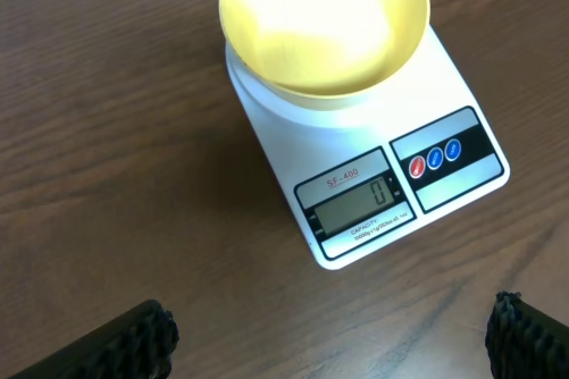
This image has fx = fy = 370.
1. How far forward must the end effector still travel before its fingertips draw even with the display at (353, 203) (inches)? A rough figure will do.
6 in.
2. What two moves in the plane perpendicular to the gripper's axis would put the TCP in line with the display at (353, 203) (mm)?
Right: 14 mm, down: 44 mm.
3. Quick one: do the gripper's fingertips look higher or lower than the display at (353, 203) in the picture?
Lower.
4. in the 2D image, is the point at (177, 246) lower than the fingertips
No.
